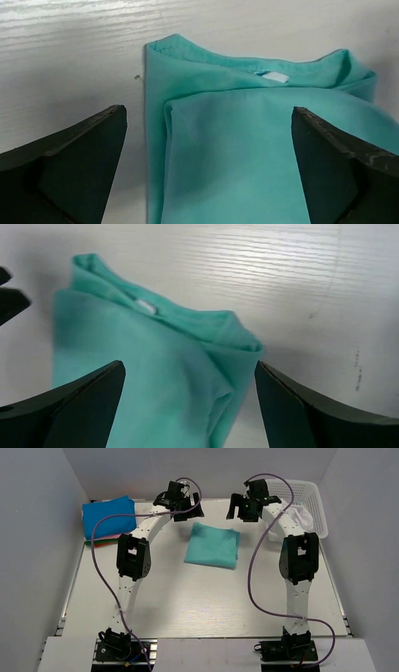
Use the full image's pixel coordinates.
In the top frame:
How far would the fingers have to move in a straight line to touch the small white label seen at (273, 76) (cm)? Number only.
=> 12.1
